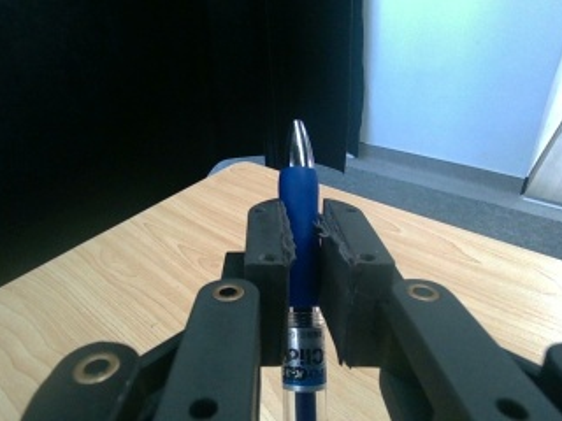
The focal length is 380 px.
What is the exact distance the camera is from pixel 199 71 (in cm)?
125.9

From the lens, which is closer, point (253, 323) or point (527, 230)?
point (253, 323)

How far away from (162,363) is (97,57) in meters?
1.143

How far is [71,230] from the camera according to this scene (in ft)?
3.543

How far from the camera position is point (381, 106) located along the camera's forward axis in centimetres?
180.7

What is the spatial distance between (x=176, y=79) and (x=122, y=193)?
0.401 metres

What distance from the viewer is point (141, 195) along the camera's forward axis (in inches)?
48.32

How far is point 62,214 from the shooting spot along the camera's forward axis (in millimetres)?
1050

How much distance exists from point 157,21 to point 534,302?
115.4 centimetres

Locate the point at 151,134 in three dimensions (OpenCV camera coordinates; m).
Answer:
(-0.409, -0.242, 1.195)

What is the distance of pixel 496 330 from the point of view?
1.013ft

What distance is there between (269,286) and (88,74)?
1122 millimetres

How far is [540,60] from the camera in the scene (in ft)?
4.459

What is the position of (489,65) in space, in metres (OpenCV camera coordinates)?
(0.787, -0.549, 1.460)

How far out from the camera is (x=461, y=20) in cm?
144.5

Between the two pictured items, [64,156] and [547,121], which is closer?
[64,156]

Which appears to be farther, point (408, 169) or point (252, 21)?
point (408, 169)
